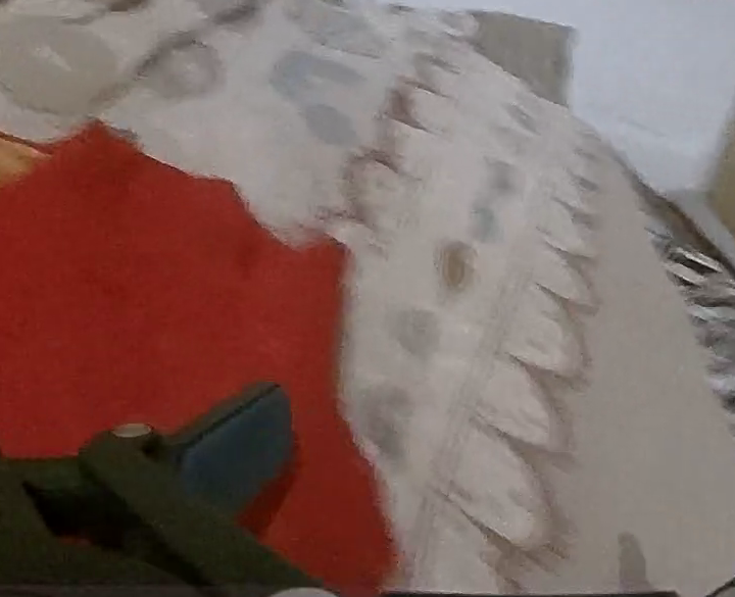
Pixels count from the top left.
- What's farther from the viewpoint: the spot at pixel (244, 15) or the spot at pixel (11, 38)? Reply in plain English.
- The spot at pixel (244, 15) is the more distant one.
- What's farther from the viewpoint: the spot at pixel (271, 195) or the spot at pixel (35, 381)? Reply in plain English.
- The spot at pixel (271, 195) is the more distant one.
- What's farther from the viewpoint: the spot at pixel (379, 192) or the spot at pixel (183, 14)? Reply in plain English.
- The spot at pixel (183, 14) is the more distant one.
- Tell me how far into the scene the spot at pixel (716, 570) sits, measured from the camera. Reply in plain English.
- 25.0 centimeters from the camera.
